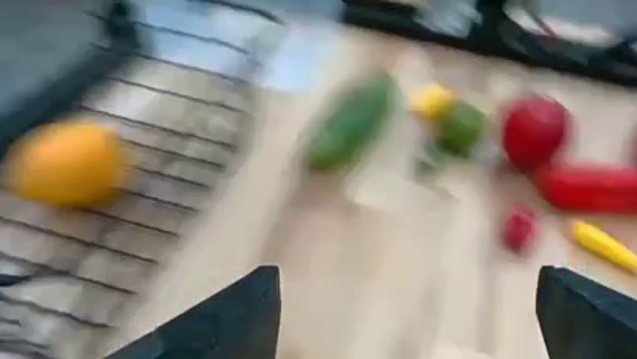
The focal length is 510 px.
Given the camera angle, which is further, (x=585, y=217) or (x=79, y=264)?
(x=585, y=217)

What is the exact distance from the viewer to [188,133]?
489 millimetres

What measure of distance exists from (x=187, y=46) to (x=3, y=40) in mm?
2094

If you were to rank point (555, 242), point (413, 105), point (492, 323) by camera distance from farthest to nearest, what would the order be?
point (413, 105), point (555, 242), point (492, 323)

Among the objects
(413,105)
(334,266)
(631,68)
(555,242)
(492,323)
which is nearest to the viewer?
(492,323)

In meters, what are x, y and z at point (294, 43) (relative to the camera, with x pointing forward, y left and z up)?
(0.625, 0.027, 0.162)

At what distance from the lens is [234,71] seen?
0.575 metres

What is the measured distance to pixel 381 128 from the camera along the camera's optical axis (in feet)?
1.690

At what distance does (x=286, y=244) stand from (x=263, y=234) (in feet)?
0.067

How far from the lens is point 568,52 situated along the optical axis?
0.632 meters

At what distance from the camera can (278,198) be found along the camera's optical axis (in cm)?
43.3

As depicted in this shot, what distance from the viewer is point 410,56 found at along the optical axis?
64.1cm

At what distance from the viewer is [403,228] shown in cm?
41.5

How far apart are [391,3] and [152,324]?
0.549 metres

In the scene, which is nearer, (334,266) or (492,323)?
(492,323)

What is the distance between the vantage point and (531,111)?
452mm

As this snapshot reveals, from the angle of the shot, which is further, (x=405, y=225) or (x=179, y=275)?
(x=405, y=225)

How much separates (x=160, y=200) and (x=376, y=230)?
6.90 inches

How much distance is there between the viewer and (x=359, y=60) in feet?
2.037

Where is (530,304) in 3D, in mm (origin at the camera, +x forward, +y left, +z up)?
(363, -157, -92)

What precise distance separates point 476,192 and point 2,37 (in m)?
2.447

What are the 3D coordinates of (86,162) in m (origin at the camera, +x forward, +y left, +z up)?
(0.386, 0.167, 0.012)

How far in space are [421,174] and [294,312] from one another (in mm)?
187
